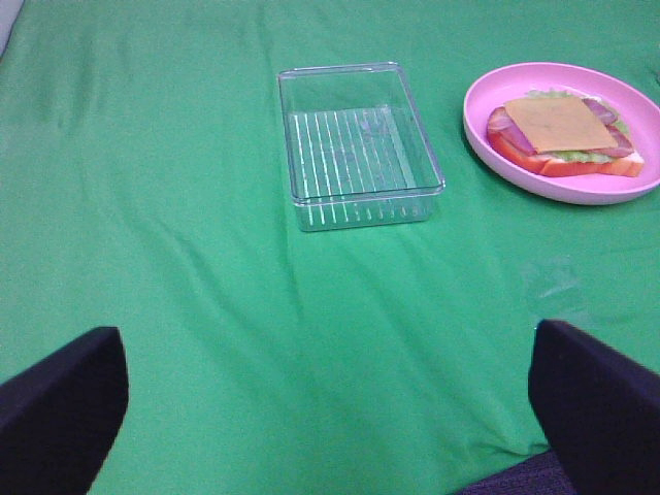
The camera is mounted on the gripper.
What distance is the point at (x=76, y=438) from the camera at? Approximately 9.8 centimeters.
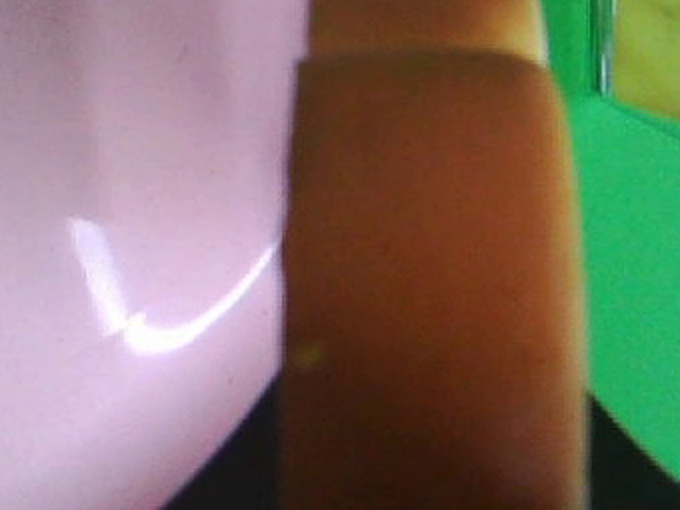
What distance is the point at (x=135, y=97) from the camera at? Approximately 19.0 centimeters.
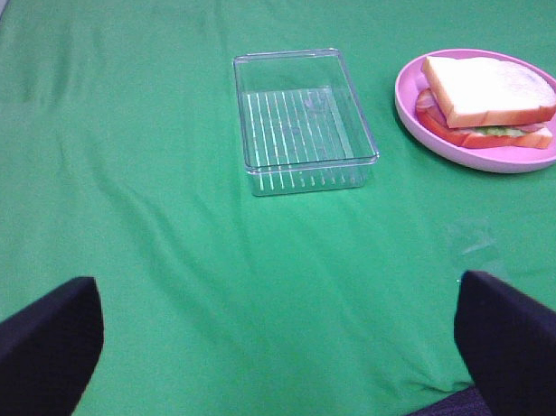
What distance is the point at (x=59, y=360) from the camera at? Approximately 10.0 centimeters.
